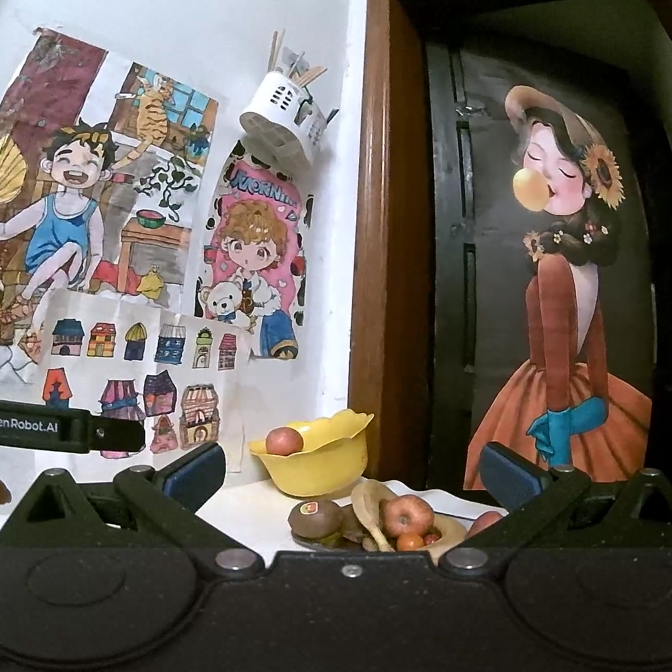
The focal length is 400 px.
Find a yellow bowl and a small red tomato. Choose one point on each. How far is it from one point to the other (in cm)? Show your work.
Yellow bowl: pixel (331, 459), depth ≈ 58.4 cm
Small red tomato: pixel (407, 542), depth ≈ 42.2 cm
Offset across the image ≈ 11.3 cm
Depth offset = 58.4 - 42.2 = 16.2 cm
Distance = √(offset across the image² + depth offset²) = √(11.3² + 16.2²) = 19.8 cm
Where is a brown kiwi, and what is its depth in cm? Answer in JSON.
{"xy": [311, 518], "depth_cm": 43.2}
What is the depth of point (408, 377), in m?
0.886
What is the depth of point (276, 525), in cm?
50.0
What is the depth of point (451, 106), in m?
0.992
